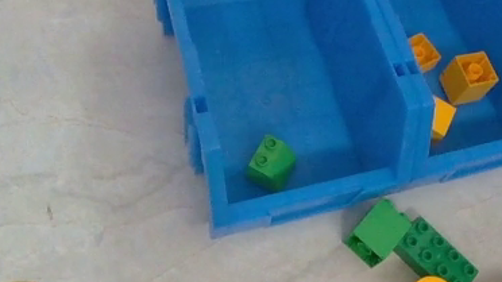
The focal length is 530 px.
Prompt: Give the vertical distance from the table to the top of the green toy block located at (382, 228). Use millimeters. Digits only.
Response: 32

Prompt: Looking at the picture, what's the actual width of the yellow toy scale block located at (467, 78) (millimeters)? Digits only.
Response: 49

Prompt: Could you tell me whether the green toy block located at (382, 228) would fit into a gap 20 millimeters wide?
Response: No

